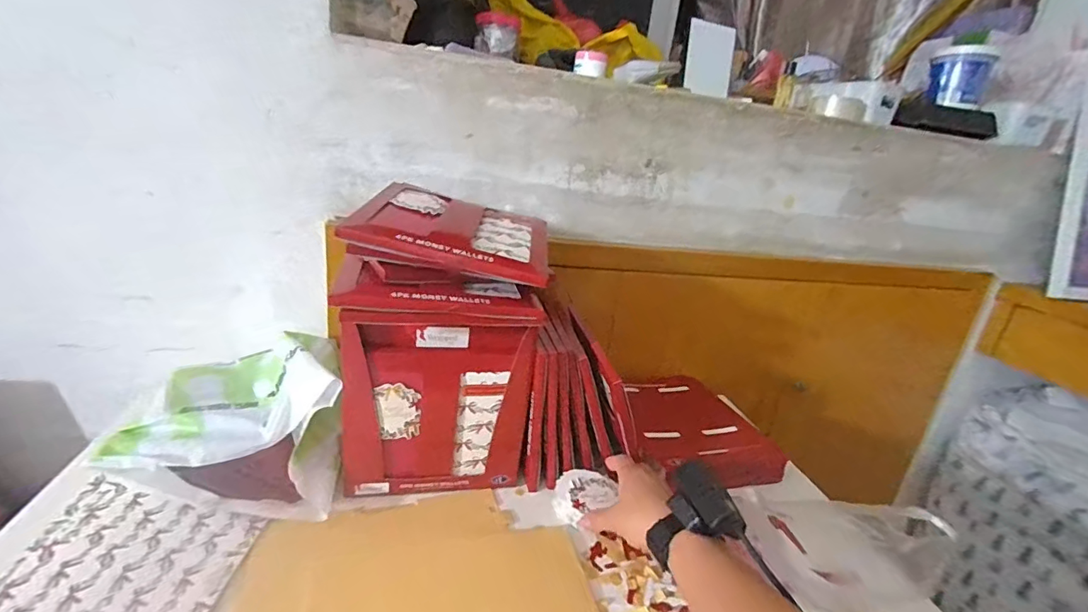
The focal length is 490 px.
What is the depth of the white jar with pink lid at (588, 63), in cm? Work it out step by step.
Endpoints: (573, 63), (607, 63)
True size ≈ 6.0 cm
Size in the image = 607 - 573 = 34 px
Depth = focal length × true size / size in the image = 490 × 6.0 / 34 = 86.5 cm
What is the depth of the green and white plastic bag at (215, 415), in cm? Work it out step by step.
Endpoints: (87, 459), (339, 458)
True size ≈ 30.6 cm
Size in the image = √((339 - 87)² + (459 - 458)²) = 252 px
Depth = focal length × true size / size in the image = 490 × 30.6 / 252 = 59.5 cm
